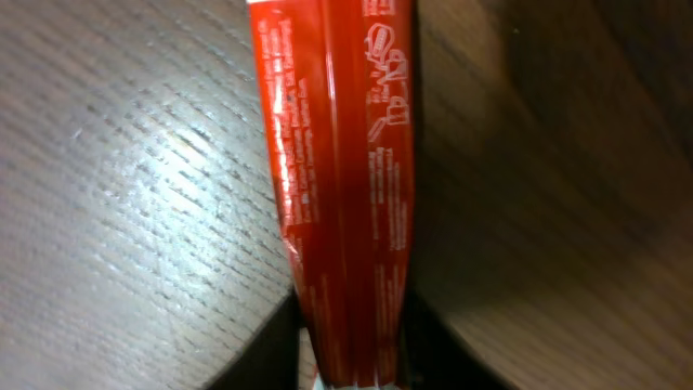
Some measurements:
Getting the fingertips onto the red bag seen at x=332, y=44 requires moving 0 centimeters to the left, 7 centimeters up and 0 centimeters back.
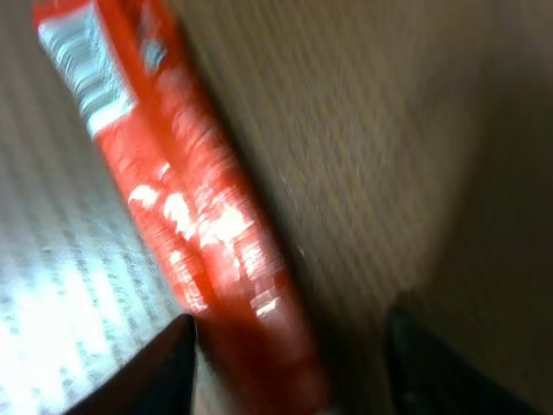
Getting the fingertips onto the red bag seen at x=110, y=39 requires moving 4 centimeters to the left, 7 centimeters up and 3 centimeters forward.
